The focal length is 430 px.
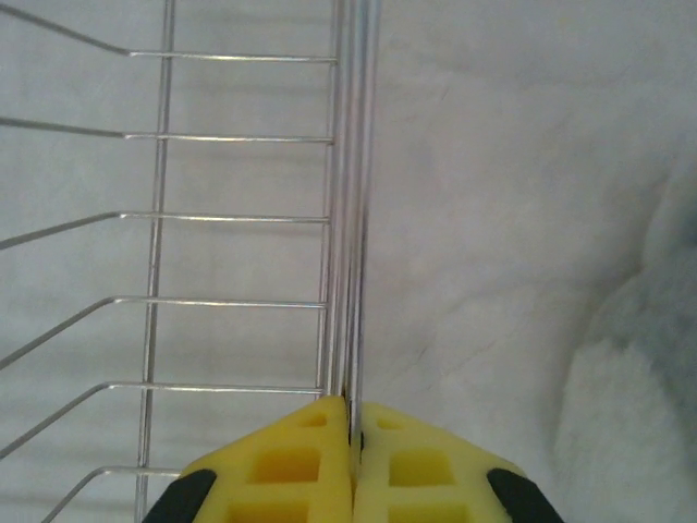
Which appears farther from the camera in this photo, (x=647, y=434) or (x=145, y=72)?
(x=145, y=72)

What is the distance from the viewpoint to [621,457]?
0.125m

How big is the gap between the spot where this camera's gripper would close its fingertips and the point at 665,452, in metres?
0.087

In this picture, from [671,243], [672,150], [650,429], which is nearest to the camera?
[650,429]

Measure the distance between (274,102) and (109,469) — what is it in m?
0.172

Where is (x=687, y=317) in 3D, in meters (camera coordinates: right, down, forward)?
(0.095, 0.015, 0.117)

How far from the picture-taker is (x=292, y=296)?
17.9 centimetres

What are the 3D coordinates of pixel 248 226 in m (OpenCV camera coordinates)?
(-0.040, -0.016, 0.181)

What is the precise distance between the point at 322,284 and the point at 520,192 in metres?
0.089

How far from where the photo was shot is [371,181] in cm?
17.8

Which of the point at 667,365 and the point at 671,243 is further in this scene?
the point at 671,243

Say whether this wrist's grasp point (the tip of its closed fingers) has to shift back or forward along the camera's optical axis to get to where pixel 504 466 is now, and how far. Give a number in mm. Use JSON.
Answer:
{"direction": "back", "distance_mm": 29}

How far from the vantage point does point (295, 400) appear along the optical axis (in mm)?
178

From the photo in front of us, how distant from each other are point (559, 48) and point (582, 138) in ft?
0.128

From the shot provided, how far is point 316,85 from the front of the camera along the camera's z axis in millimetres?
182

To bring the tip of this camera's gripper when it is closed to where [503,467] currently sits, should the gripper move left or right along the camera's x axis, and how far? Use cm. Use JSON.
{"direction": "right", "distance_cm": 2.2}

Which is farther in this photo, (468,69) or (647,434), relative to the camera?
(468,69)

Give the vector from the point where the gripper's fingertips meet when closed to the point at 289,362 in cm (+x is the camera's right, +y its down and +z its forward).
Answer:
(-2.4, 0.6, 8.5)

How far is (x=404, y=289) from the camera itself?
176 millimetres

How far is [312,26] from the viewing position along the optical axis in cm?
18.3

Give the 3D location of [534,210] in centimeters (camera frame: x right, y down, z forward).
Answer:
(7.8, -2.1, 17.4)

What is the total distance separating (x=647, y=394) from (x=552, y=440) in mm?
62

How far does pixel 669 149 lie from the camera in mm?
170

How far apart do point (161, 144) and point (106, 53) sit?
4.9 cm

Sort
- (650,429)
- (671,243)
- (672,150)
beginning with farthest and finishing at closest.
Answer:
1. (672,150)
2. (671,243)
3. (650,429)

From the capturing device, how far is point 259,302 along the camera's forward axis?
17.9cm

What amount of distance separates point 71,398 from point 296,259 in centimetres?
11.5
